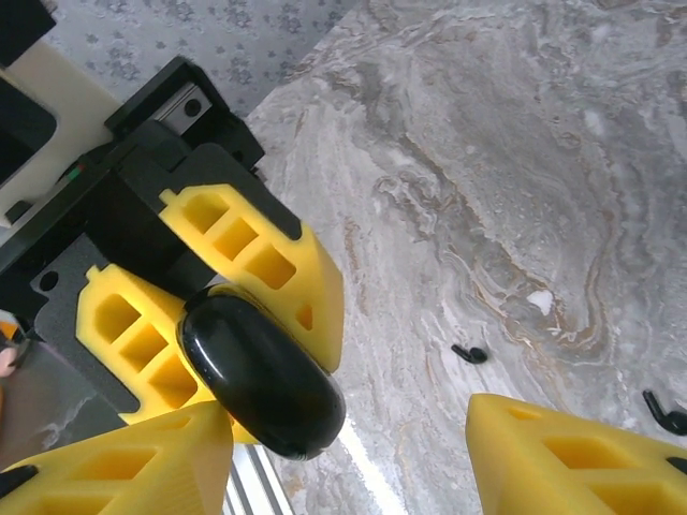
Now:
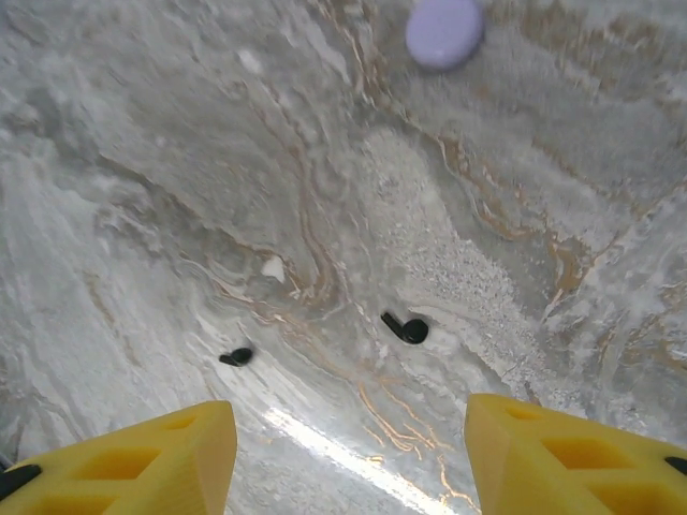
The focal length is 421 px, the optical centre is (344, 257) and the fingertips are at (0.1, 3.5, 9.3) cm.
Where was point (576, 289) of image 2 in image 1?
out of view
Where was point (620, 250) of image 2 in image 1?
out of view
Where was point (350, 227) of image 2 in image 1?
[640, 303]
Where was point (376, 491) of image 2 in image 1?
out of view
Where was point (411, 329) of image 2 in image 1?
[679, 421]
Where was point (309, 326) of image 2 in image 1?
[557, 364]
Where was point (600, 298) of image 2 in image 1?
out of view
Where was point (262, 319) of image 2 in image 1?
[509, 335]
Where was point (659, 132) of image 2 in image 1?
out of view
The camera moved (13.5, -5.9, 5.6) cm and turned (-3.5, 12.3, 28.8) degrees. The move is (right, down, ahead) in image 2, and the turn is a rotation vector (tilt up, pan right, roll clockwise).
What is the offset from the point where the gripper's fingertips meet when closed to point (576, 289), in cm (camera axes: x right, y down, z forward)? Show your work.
Match in image 1: out of view, so can't triangulate
Depth by eye: about 23.4 cm
Right of the camera = (x - centre x) * depth / focal length = (576 - 344) * 23.4 / 421 = 12.9 cm
Down from the camera = (y - centre y) * depth / focal length = (289 - 257) * 23.4 / 421 = 1.8 cm
From the fingertips = (right, down, depth) - fingertips = (12.9, 1.8, 23.4) - (0.1, 3.5, 9.3) = (12.8, -1.7, 14.1) cm
Would the fingertips close on that exact spot? no
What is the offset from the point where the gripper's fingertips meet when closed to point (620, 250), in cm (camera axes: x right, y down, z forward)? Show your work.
Match in image 1: out of view, so can't triangulate
Depth by eye: about 22.6 cm
Right of the camera: about 15.0 cm
Down from the camera: about -0.4 cm
From the fingertips = (right, down, depth) - fingertips = (15.0, -0.4, 22.6) - (0.1, 3.5, 9.3) = (14.9, -3.9, 13.3) cm
Would the fingertips close on that exact spot? no
